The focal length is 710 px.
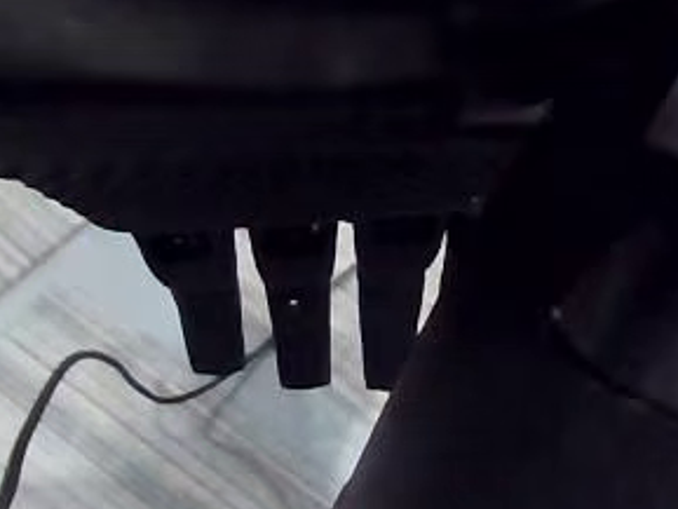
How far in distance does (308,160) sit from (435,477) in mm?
33

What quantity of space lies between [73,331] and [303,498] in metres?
0.26

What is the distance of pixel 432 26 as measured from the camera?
0.06m

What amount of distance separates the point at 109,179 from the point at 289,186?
0.062ft

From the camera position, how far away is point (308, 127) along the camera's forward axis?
66mm

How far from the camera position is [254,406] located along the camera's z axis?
647 mm

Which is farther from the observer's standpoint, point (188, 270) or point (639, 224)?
point (188, 270)

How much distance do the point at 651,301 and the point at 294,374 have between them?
152 millimetres

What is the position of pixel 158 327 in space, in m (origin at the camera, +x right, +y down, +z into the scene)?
(-0.169, 0.069, 0.669)

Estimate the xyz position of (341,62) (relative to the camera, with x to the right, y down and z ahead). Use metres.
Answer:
(0.000, -0.015, 0.060)

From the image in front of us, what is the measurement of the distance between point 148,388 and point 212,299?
52.3cm

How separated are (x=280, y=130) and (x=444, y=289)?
0.02 meters

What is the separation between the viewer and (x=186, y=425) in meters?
0.63

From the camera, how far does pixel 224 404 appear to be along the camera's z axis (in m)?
0.64

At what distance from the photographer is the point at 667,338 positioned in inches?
1.93

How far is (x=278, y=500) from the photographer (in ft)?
2.00

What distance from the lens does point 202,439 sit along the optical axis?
0.63 meters

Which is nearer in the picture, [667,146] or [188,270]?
[667,146]

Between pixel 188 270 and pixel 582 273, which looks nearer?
pixel 582 273

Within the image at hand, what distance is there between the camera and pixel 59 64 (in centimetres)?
6.0

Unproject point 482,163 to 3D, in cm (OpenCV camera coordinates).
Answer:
(1.4, -0.9, 7.2)
